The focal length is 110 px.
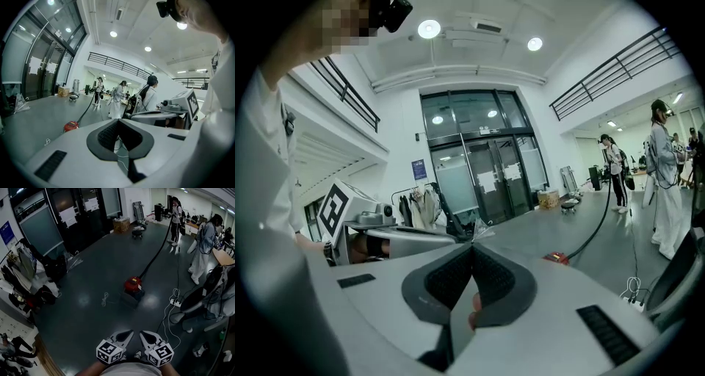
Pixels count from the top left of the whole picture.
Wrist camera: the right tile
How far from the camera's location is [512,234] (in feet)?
7.359

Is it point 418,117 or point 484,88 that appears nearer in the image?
point 418,117

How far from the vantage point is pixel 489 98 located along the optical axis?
3.304 metres

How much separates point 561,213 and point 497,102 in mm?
4008

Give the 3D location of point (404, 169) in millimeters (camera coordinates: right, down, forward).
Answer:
(-1545, -434, 2360)

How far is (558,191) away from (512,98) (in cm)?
379.5

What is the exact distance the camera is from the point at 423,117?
2.711m

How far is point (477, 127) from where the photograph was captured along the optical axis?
311.8 centimetres

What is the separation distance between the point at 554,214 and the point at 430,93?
5.152m

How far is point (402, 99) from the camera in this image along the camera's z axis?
2.405 m

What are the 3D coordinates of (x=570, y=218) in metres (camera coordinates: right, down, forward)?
(2.230, 0.674, 1.972)

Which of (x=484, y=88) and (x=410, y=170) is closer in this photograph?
(x=410, y=170)

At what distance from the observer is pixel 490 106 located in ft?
10.762

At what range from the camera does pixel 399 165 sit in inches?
92.15

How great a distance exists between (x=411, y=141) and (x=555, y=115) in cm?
528.6

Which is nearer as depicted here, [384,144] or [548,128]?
[384,144]

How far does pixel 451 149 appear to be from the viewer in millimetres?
2925
